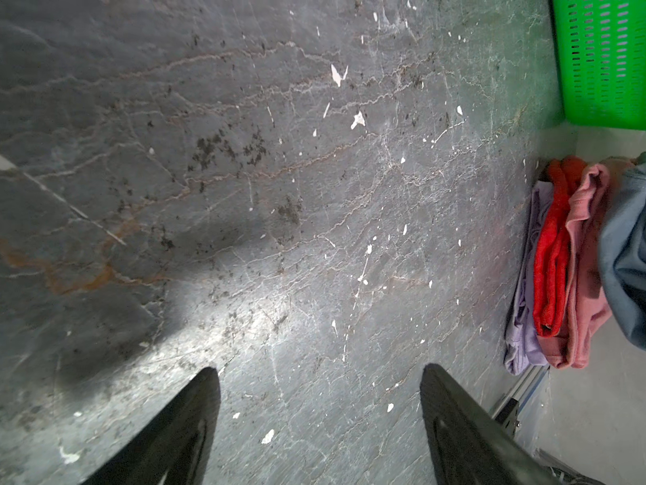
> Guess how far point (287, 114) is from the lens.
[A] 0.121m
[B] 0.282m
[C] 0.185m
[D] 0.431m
[A] 0.121m
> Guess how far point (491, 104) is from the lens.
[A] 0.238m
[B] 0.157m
[A] 0.238m
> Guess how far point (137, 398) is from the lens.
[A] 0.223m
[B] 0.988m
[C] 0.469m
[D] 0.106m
[D] 0.106m
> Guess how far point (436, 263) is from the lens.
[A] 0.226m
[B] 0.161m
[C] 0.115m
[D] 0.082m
[A] 0.226m
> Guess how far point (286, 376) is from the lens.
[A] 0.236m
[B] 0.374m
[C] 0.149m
[C] 0.149m
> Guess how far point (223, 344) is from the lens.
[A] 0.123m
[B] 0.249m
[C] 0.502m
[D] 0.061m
[A] 0.123m
